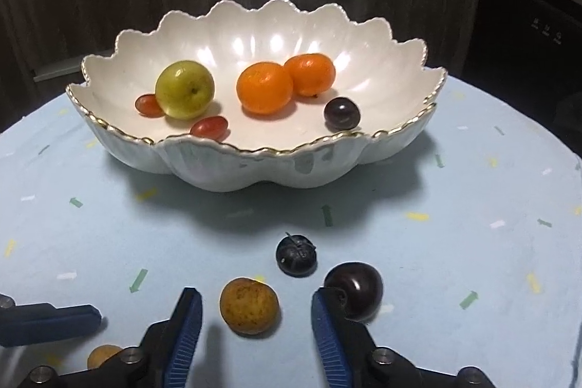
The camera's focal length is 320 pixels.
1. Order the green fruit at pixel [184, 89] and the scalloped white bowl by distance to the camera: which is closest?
the scalloped white bowl
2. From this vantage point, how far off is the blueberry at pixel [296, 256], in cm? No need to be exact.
16 cm
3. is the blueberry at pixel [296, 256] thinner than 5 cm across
yes
